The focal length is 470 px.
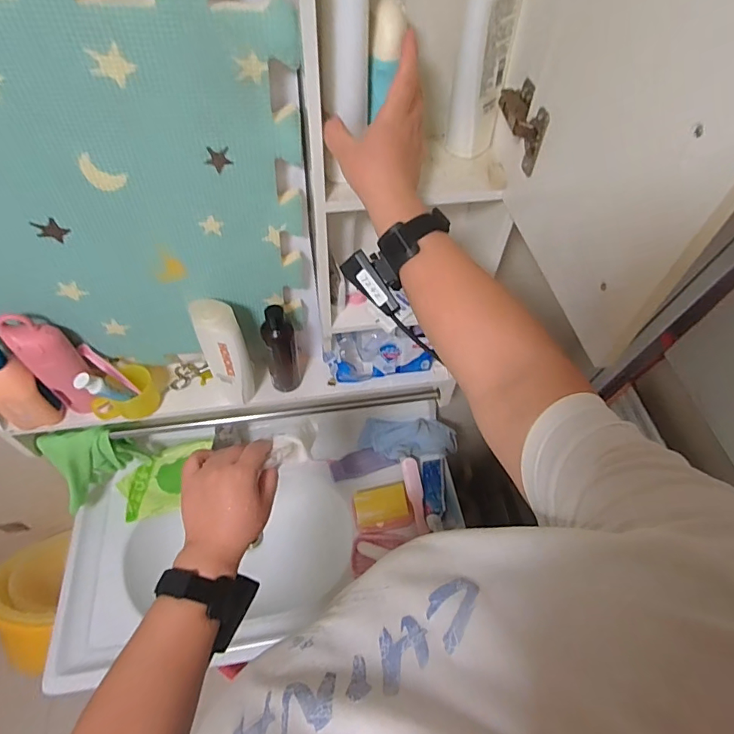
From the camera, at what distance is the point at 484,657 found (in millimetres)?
241

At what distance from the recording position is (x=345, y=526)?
40.09 inches

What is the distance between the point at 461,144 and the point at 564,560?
470mm

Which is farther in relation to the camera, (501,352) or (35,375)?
(35,375)

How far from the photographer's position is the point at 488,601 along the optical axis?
0.879 ft

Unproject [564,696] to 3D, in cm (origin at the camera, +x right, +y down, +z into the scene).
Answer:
(8.5, 14.2, 20.1)

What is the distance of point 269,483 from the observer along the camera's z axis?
0.493 m

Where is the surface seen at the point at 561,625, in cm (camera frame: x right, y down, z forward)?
(9.3, 12.4, 22.5)

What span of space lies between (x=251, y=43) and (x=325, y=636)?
0.503 m

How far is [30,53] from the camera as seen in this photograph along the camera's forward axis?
0.408 m

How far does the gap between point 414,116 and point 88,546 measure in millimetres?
1023

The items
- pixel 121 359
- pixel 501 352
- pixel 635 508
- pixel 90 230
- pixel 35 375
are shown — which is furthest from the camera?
pixel 121 359

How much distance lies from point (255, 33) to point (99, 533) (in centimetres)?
98.6

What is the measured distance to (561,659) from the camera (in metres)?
0.213

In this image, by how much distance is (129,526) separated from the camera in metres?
1.014

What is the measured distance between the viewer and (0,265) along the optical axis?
59.8 cm

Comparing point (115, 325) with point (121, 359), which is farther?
point (121, 359)

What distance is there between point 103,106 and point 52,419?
1.791 feet

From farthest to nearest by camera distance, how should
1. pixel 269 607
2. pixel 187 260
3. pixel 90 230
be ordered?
1. pixel 269 607
2. pixel 187 260
3. pixel 90 230

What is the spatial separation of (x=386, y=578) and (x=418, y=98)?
42.3cm

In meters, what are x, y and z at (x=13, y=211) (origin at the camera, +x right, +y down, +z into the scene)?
(-0.402, -0.177, 0.532)

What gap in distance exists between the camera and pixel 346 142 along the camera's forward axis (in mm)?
431

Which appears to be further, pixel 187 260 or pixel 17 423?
pixel 17 423
